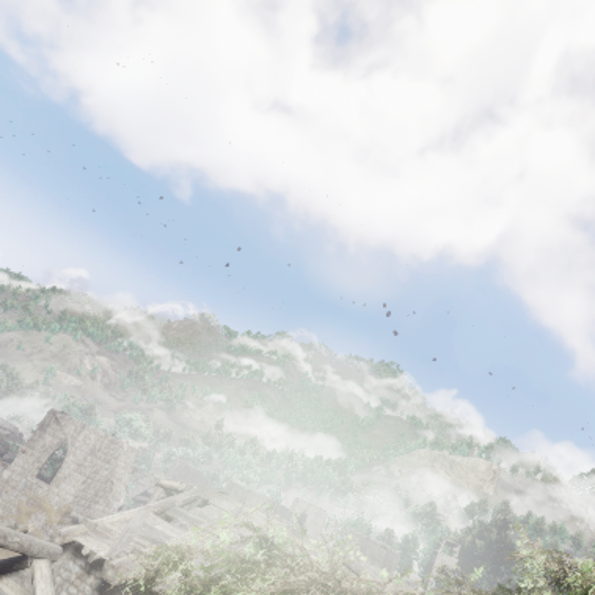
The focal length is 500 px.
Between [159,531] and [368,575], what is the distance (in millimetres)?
14528

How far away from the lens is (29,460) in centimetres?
3504

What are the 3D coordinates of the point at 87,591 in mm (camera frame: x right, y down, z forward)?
(-6548, 9341, 16307)

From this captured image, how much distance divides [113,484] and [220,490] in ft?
61.9

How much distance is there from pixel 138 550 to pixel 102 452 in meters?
19.2

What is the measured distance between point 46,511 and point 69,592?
1840 centimetres

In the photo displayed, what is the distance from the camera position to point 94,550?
16473 millimetres

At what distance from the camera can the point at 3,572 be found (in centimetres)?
1383

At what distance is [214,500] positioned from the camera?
2142 centimetres

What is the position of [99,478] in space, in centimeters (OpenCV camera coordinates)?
(-1278, 1199, 3408)

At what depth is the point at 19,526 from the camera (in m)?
13.9

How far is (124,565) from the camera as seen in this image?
51.6 ft

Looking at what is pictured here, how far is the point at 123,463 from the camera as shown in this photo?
3916cm

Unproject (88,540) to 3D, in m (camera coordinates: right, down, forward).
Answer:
(-6.73, 8.03, 16.95)

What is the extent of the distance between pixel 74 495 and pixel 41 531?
101 inches

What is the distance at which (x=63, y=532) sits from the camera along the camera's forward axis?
1693 centimetres

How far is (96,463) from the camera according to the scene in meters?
33.6
